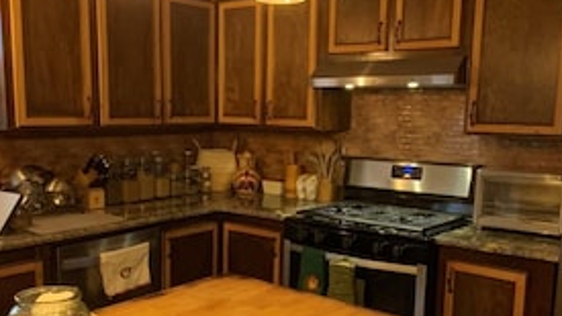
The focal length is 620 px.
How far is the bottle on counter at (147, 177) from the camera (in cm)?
362.1
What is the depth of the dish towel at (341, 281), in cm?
289.3
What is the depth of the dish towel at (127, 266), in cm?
301.6
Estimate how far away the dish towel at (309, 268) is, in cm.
303.3
